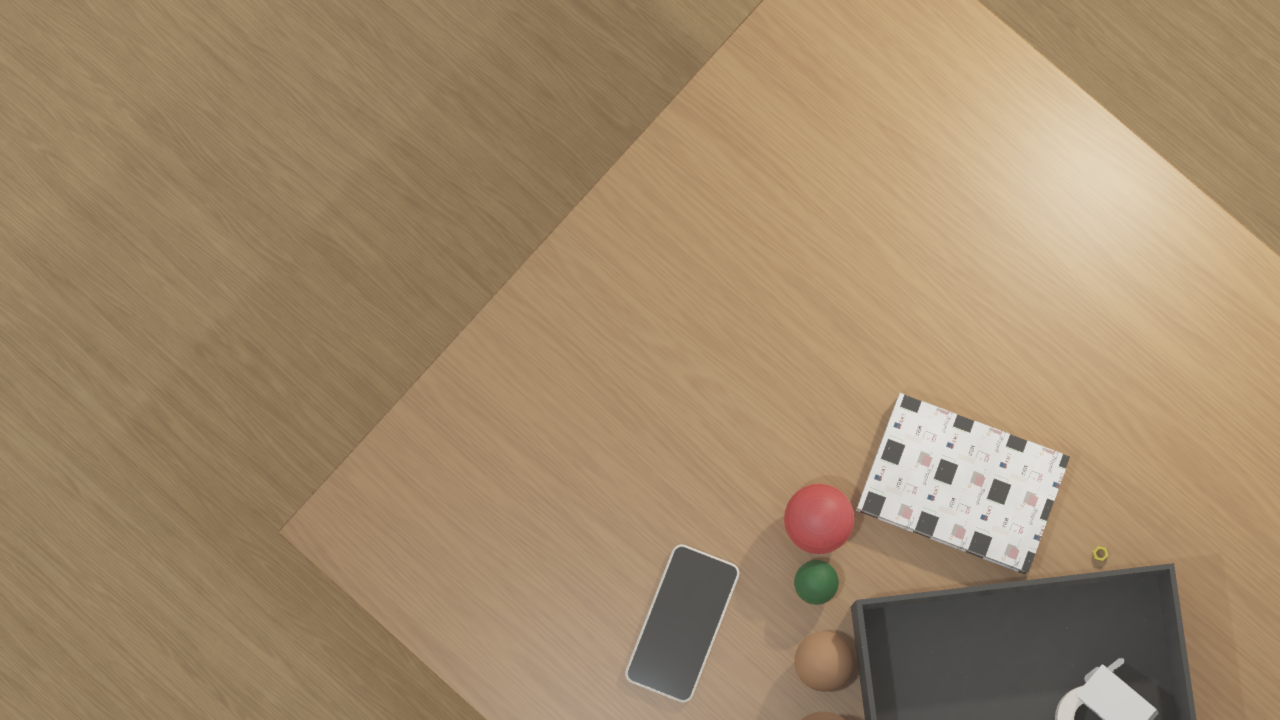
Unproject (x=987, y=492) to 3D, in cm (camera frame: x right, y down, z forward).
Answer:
(33.2, 12.7, 294.2)

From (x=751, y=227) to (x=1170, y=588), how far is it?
1.747 ft

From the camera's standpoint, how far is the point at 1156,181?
3.014m

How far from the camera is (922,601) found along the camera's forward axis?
2926 mm

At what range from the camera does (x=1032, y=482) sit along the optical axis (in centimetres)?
294.3

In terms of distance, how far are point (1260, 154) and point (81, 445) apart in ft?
4.754

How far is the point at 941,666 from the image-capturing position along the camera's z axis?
293.6 centimetres

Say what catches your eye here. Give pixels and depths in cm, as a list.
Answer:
- ball (819, 518): 289.4 cm

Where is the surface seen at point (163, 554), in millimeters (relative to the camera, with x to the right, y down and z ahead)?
(-560, 229, 3619)

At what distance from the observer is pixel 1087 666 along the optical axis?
2.937 metres

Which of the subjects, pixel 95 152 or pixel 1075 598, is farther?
pixel 95 152

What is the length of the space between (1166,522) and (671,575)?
479 millimetres

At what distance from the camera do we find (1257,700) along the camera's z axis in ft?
9.629

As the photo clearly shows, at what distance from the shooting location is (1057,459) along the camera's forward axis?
2.947m

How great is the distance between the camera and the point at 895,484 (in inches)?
115.85

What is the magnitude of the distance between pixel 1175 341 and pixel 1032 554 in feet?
0.842

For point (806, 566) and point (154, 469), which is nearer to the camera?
point (806, 566)
